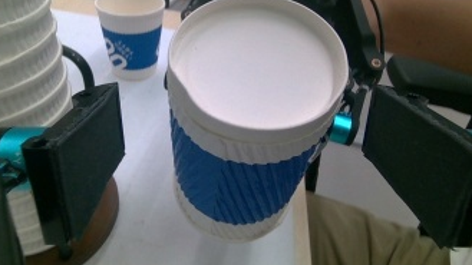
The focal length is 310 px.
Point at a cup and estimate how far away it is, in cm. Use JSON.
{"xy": [129, 7], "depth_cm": 39.4}
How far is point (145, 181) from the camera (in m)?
0.276
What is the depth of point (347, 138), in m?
0.157
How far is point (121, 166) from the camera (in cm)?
28.5
